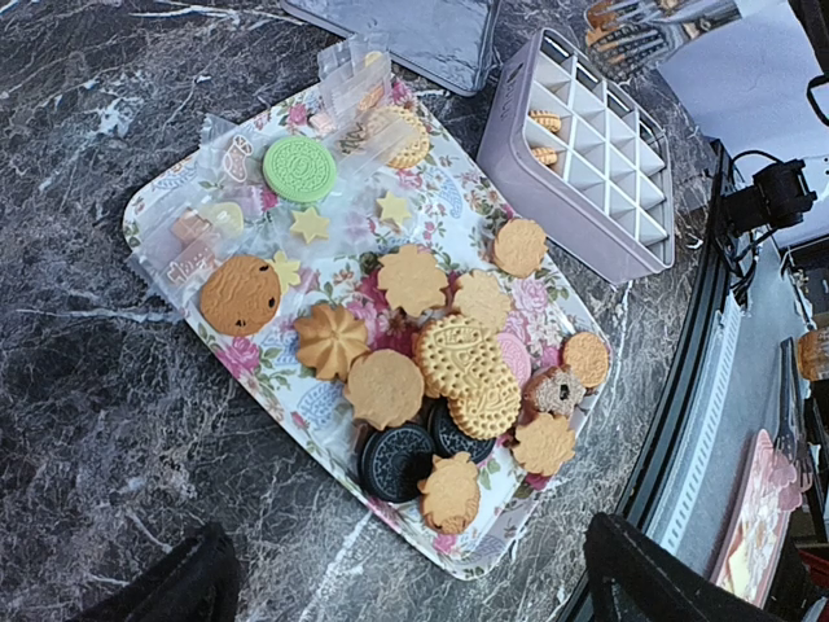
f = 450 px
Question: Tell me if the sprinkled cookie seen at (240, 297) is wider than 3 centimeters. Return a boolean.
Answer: True

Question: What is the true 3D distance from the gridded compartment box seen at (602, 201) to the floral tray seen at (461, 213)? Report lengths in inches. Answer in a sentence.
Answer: The distance of the gridded compartment box seen at (602, 201) from the floral tray seen at (461, 213) is about 4.5 inches.

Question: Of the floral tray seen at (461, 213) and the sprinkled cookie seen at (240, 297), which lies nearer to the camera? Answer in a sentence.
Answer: Between the floral tray seen at (461, 213) and the sprinkled cookie seen at (240, 297), the lens is nearest to the sprinkled cookie.

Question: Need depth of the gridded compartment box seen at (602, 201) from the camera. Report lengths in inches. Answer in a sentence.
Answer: Seen from the camera, the gridded compartment box seen at (602, 201) lies at a depth of 12.3 inches.

